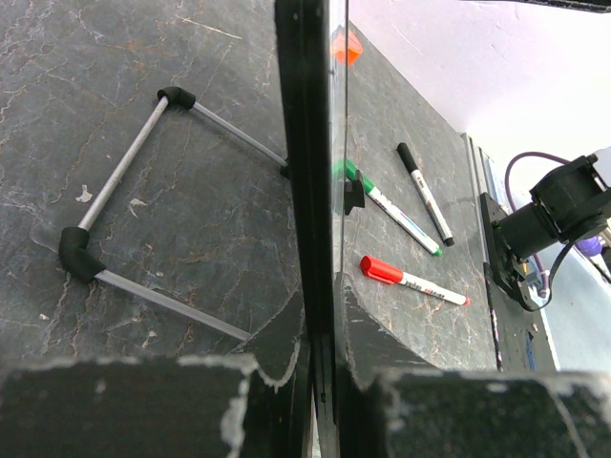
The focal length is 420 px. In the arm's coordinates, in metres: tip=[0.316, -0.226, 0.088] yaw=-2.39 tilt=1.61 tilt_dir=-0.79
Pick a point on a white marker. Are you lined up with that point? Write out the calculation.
White marker: at (411, 167)
Spot straight below the gripper: (218, 363)
Offset right in the picture ≈ 0.198 m
Offset up in the picture ≈ 0.300 m
Picture right, in the arm's axes = (cos(yaw), sin(yaw)) = (cos(-2.39), sin(-2.39)) = (-0.731, -0.683)
Picture up, in the arm's axes = (-sin(yaw), cos(yaw)) = (0.683, -0.731)
Move = offset right × picture right + offset up × picture up = 0.198 × (-0.731, -0.683) + 0.300 × (0.683, -0.731) = (0.060, -0.355) m
Goal = tip + move = (0.316, -0.226) + (0.060, -0.355) = (0.376, -0.581) m
Distance to move = √(0.060² + (-0.355)²) = 0.360 m
Lined up (within 0.02 m)? 0.360 ≥ 0.02, so no
